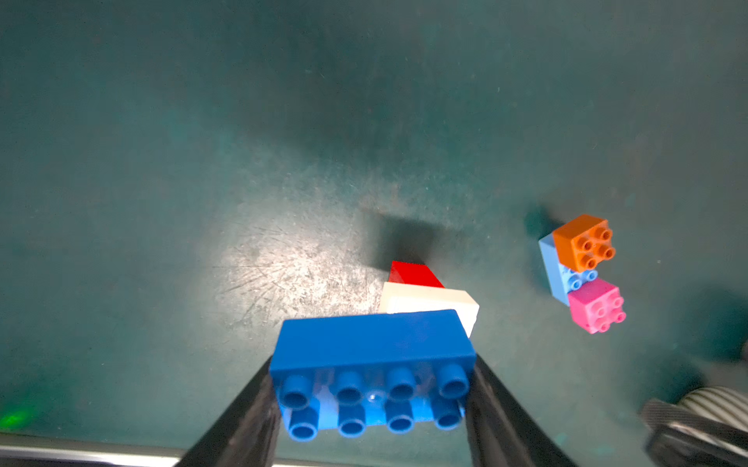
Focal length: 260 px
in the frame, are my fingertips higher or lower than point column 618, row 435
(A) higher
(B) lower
A

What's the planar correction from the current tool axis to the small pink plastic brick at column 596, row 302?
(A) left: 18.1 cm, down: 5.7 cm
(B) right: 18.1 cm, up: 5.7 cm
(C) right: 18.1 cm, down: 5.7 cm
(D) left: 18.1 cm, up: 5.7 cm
C

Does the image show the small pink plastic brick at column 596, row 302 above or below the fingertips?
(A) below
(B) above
B

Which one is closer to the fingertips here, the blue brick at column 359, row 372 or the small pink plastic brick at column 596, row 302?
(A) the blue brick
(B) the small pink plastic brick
A

